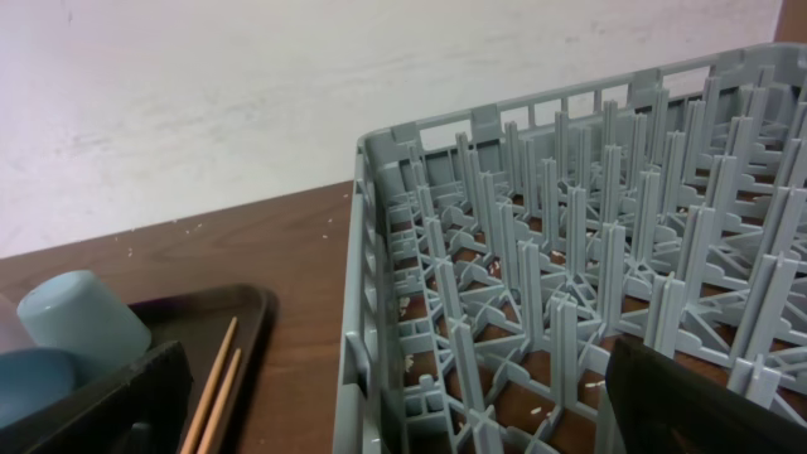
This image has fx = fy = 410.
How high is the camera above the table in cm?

24.0

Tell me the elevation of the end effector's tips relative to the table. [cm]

16.3

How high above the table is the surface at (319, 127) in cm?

8.8

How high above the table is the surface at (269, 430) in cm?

0.0

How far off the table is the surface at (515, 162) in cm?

4.2

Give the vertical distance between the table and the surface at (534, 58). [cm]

11.4

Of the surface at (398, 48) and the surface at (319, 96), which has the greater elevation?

surface at (398, 48)

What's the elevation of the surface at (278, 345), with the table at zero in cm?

0.0

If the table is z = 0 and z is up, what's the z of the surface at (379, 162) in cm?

6.5

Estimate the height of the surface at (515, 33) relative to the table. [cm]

15.0

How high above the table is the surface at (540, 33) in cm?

14.4

